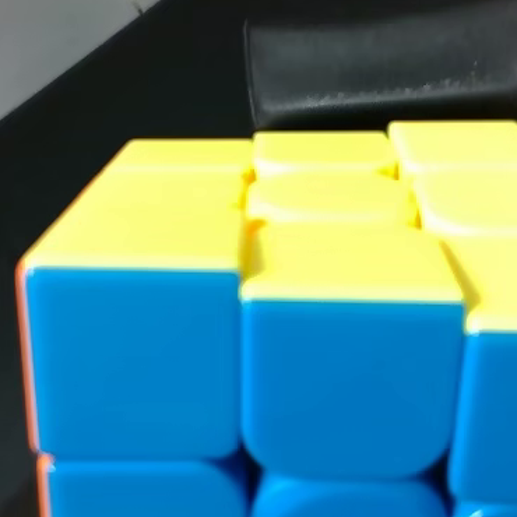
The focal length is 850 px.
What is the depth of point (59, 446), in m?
0.07
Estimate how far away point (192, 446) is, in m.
0.07
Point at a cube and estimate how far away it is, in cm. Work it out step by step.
Position in the image: (352, 308)
Opposite edges: (242, 350), (460, 350)
Apparent size = 460 - 242 = 218 px
True size ≈ 1.8 cm
Depth = focal length * true size / apparent size = 850 * 1.8 / 218 = 7.0 cm
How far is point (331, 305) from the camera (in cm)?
6.8
